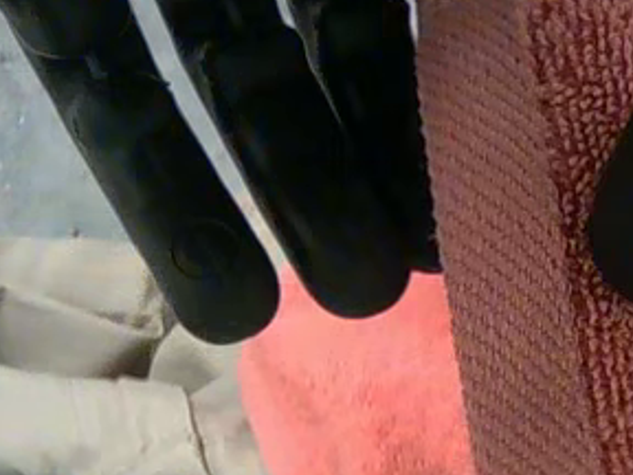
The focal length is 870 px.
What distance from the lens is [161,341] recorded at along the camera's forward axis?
38.6 centimetres

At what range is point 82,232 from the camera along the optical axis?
2.103 ft

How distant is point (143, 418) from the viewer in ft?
0.990

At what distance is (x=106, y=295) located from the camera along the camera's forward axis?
1.346ft

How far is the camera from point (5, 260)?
0.425 meters

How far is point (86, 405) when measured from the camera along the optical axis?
0.314 meters

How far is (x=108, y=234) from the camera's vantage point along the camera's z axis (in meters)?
0.647

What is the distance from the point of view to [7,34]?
62.1 cm

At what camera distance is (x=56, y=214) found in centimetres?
63.5
